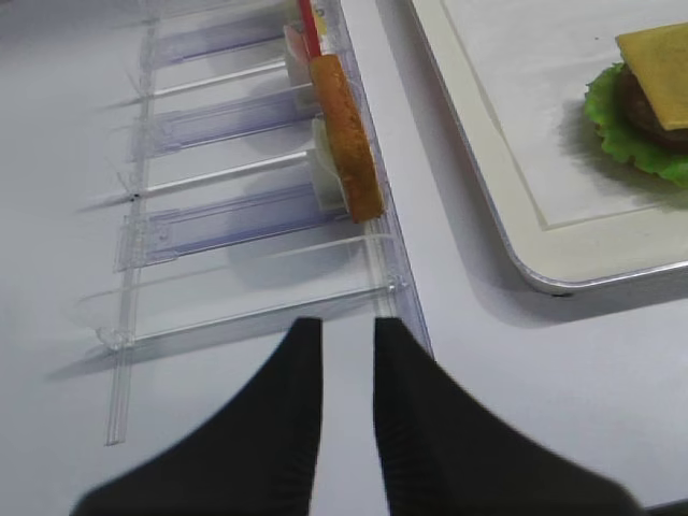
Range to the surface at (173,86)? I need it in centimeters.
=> 45.1 cm.
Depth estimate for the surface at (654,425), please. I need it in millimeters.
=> 255 mm.
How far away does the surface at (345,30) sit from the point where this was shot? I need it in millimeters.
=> 458 mm.
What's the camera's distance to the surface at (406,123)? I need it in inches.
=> 15.3 in.
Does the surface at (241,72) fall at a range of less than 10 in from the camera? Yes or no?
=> No.
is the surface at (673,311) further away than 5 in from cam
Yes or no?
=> Yes.
